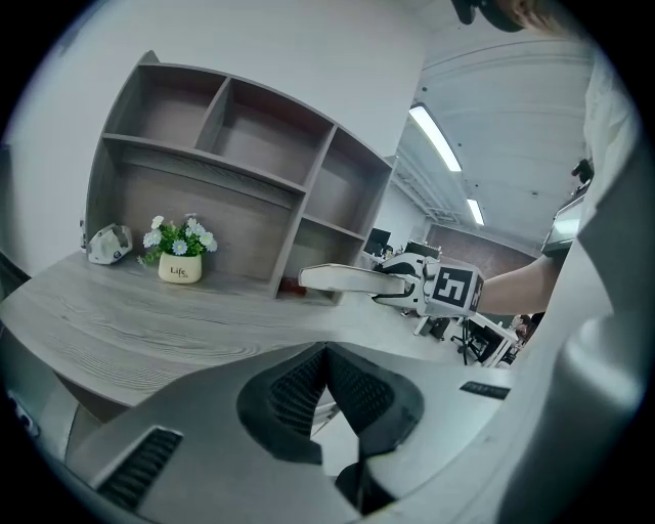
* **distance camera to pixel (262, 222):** 0.495 metres
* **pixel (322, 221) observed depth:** 0.449 metres
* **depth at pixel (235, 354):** 0.239 metres
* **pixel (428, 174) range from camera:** 2.665 metres
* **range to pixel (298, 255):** 0.595 metres
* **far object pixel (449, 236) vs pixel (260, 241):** Pixel (449, 236)
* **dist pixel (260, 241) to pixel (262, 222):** 0.065 metres
